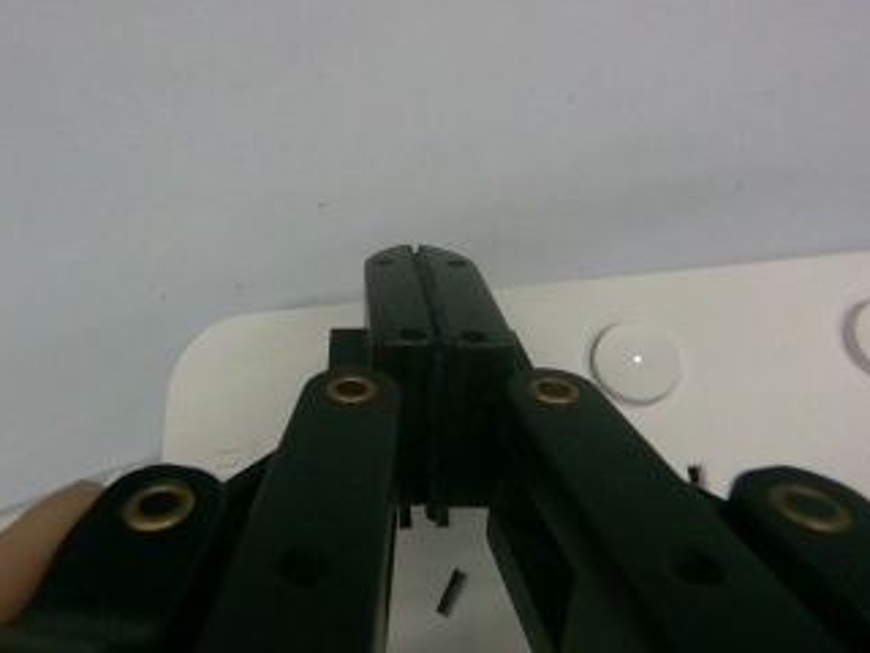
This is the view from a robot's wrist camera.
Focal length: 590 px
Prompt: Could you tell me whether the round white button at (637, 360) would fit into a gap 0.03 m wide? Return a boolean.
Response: true

